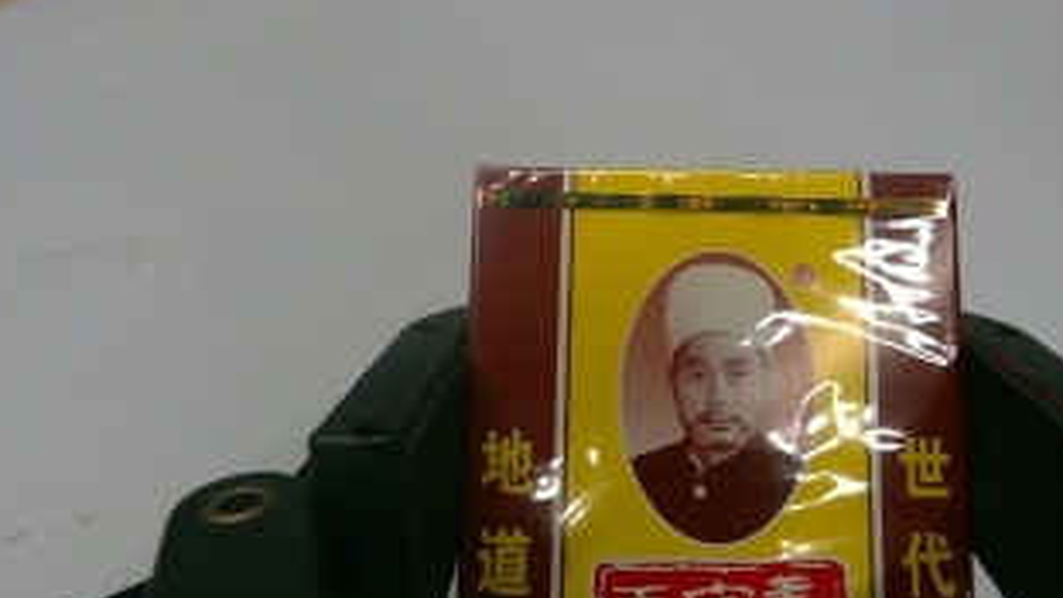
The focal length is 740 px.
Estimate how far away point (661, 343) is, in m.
0.085
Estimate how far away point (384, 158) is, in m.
0.204
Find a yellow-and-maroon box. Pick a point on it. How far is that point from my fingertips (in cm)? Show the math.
Where the fingertips would meet: pixel (695, 367), depth ~ 11.4 cm
Yellow-and-maroon box: pixel (716, 582), depth ~ 8.0 cm
Forward = object depth - fingertip depth = 8.0 - 11.4 = -3.4 cm
Right of the fingertips ~ -0.1 cm
Down from the fingertips ~ 2.1 cm
Distance = sqrt(forward**2 + right**2 + down**2) = sqrt((-3.4)**2 + (-0.1)**2 + 2.1**2) = 4.0 cm
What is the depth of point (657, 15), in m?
0.232
